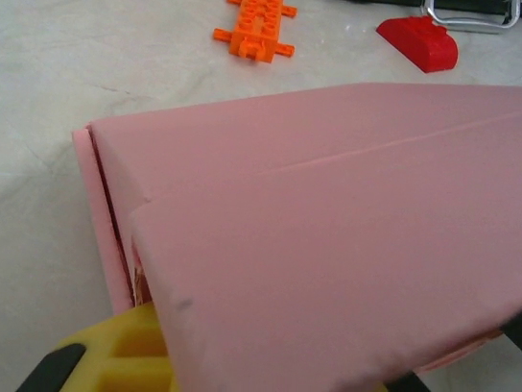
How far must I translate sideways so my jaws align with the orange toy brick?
0.026 m to the right.
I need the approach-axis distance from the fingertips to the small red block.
0.233 m.
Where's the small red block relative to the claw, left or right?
Right.
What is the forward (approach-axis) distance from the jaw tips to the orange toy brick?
0.200 m.
